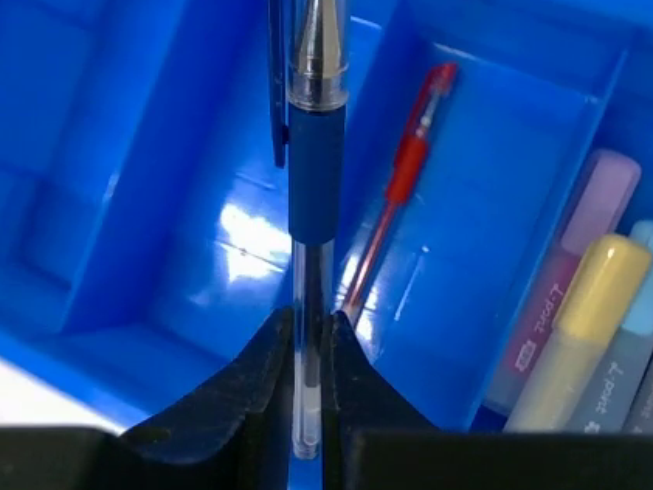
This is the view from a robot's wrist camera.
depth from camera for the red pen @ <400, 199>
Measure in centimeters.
27.3 cm
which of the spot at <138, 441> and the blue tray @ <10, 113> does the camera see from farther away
the blue tray @ <10, 113>
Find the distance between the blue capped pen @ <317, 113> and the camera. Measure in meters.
0.109 m
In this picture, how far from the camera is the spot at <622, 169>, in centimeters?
24.0 cm
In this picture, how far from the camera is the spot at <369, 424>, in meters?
0.081 m
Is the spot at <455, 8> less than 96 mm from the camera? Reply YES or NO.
NO
